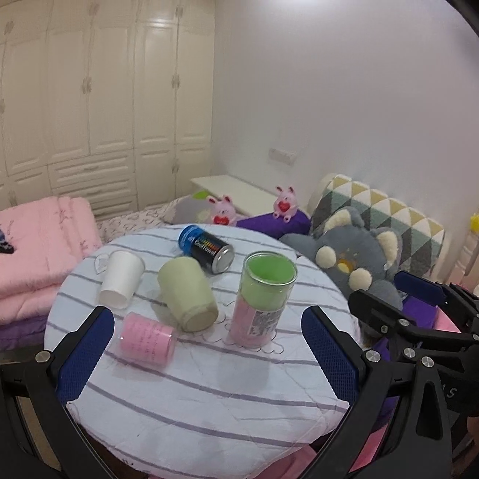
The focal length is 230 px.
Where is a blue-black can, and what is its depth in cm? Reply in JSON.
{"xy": [207, 249], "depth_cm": 43.5}
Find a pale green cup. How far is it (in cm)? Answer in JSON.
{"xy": [187, 299], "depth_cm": 31.3}
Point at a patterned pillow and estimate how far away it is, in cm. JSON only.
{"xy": [392, 217], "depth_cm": 72.6}
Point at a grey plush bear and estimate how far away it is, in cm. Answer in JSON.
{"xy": [355, 262], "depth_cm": 73.4}
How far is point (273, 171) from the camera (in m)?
1.54
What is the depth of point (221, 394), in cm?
23.8
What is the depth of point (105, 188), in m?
1.85
